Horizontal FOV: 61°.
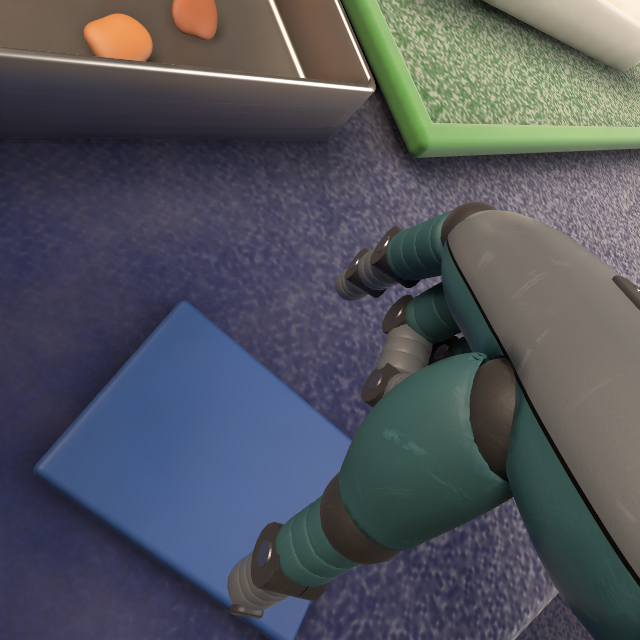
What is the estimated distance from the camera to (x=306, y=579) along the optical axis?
0.136 meters

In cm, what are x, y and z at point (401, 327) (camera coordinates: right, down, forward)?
(2.7, 0.2, 18.1)

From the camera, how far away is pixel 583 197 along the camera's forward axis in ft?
1.660

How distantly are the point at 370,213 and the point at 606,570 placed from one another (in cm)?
28.5

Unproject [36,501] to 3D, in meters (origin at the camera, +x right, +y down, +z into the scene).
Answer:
(-0.100, 0.064, 0.190)

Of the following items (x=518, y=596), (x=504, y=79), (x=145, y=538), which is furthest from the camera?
(x=504, y=79)

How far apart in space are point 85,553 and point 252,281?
13.8 centimetres

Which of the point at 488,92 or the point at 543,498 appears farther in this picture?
the point at 488,92

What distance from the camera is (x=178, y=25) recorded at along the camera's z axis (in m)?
0.293

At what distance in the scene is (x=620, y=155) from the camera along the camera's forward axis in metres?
0.590

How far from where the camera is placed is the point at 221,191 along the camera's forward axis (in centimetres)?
28.0

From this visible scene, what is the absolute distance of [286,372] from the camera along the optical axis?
26.4cm

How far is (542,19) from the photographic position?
1.653ft

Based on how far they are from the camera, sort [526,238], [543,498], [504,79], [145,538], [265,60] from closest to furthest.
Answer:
[543,498] < [526,238] < [145,538] < [265,60] < [504,79]

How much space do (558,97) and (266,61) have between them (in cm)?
31.8

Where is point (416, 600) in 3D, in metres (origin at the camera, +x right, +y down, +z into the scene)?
(0.046, 0.135, 0.261)

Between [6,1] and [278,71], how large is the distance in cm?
14.4

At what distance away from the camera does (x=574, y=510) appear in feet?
0.244

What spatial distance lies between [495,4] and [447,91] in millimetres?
140

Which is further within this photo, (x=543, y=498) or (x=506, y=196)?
(x=506, y=196)

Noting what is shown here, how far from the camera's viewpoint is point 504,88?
1.487 feet

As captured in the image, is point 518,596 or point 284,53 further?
point 284,53

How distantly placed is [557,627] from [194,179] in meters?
1.477
